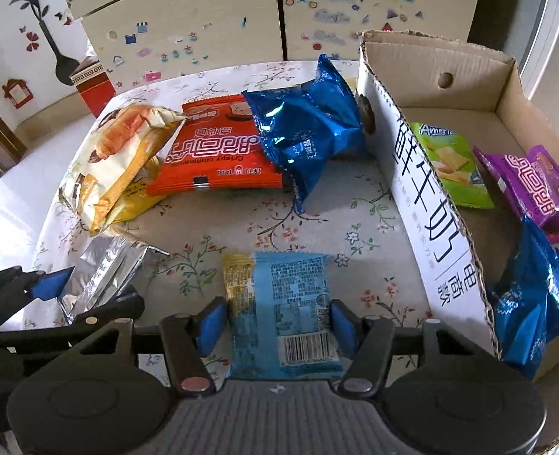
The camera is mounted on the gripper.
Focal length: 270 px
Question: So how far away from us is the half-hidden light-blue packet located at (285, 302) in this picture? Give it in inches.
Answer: Approximately 5.3 in

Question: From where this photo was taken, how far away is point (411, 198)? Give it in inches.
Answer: Approximately 6.3 in

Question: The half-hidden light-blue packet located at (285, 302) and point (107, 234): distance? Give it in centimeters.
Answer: Approximately 13.5 cm

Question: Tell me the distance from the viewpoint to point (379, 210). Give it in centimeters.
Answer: Approximately 19.0 cm

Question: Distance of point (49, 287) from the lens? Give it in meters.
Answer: Approximately 0.139 m

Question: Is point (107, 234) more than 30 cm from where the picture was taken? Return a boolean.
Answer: False

